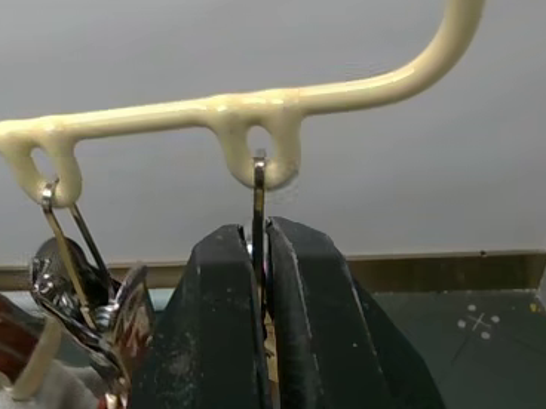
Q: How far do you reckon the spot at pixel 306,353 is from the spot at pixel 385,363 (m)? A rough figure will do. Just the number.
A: 0.01
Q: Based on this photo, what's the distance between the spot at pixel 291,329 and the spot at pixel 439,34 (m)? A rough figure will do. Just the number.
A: 0.05
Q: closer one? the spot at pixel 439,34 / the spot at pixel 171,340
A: spot at pixel 171,340
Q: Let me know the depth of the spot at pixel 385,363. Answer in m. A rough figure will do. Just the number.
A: 0.07
